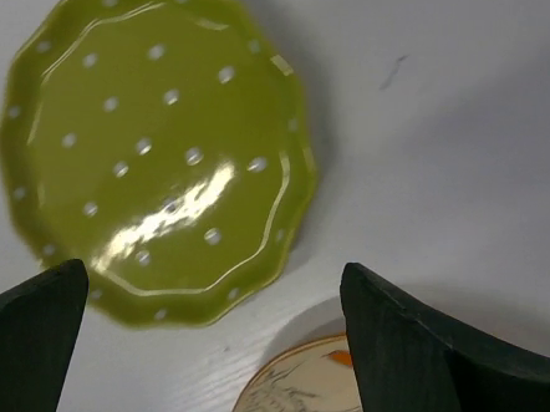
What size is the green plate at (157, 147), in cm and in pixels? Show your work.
True span ≈ 18.8 cm
Edge pixels: (49, 16), (263, 288)
Apparent span = √((263 - 49)² + (288 - 16)²) = 346 px
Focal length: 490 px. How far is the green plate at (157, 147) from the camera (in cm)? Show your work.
Depth = focal length · true span / apparent span = 490 · 18.8 / 346 = 26.6 cm
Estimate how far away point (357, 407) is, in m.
0.262
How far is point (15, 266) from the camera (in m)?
0.332
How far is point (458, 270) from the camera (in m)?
0.242
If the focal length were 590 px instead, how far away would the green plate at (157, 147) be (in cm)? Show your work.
Depth = focal length · true span / apparent span = 590 · 18.8 / 346 = 32.1 cm
